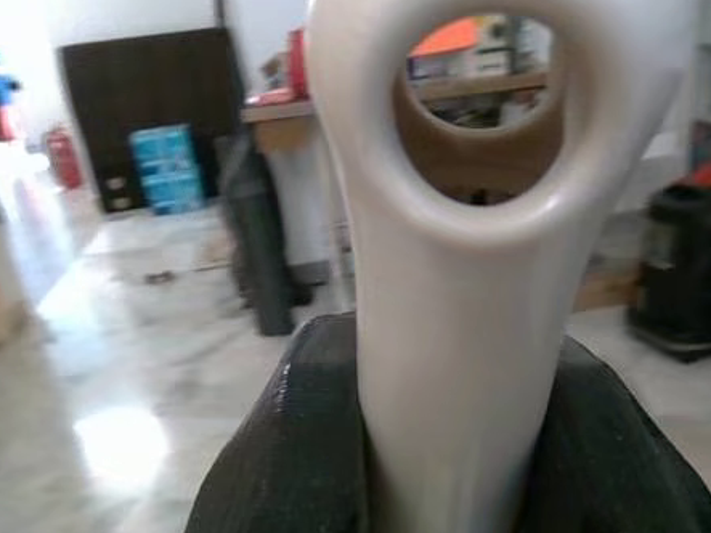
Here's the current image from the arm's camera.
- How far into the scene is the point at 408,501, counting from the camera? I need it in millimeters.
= 71
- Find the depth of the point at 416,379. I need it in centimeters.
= 6.1
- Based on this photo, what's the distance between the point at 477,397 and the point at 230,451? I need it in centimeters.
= 3.1
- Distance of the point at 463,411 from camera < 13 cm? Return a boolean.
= True
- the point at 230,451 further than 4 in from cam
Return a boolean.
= False
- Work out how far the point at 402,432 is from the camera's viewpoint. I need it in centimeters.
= 6.5
